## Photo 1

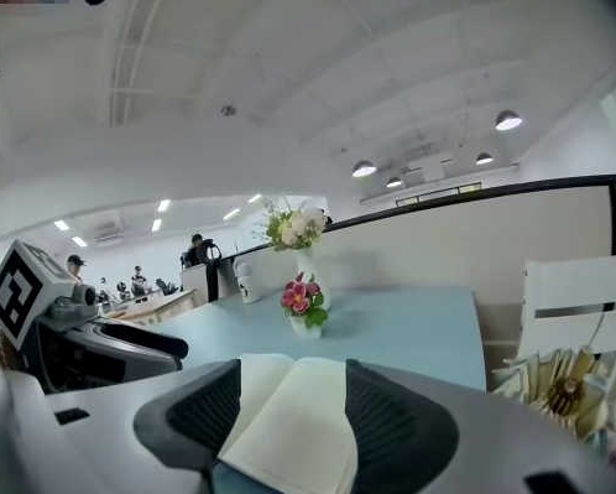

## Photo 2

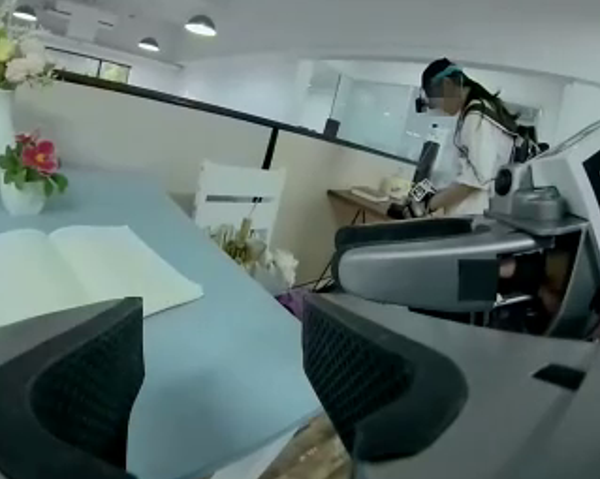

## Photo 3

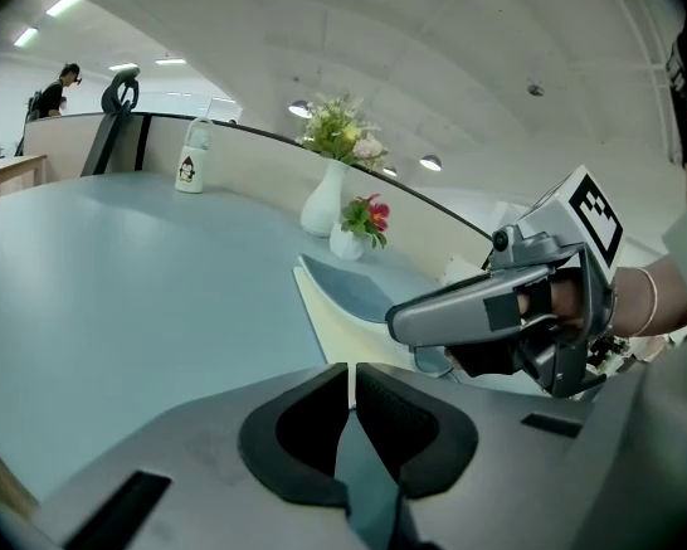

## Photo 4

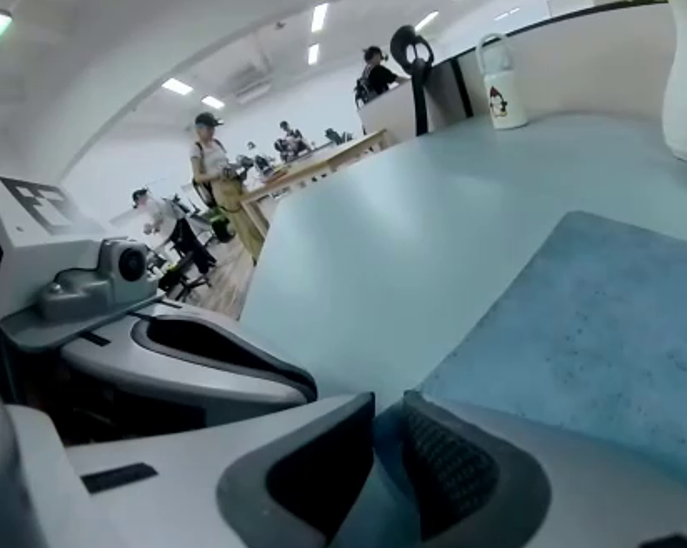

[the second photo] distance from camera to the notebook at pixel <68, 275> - 0.3 m
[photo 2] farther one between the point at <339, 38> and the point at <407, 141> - the point at <407, 141>
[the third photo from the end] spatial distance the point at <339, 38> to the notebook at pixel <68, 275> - 4.3 m
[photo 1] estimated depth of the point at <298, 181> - 4.0 m
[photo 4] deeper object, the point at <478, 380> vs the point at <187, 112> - the point at <187, 112>
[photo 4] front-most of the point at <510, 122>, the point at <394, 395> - the point at <394, 395>
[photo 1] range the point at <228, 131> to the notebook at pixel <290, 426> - 3.7 m
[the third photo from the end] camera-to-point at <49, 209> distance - 0.4 m
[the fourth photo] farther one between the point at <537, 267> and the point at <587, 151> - the point at <587, 151>
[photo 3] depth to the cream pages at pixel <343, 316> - 0.2 m
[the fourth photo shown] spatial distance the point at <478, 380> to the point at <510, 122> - 0.6 m
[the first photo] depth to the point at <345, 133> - 4.1 m
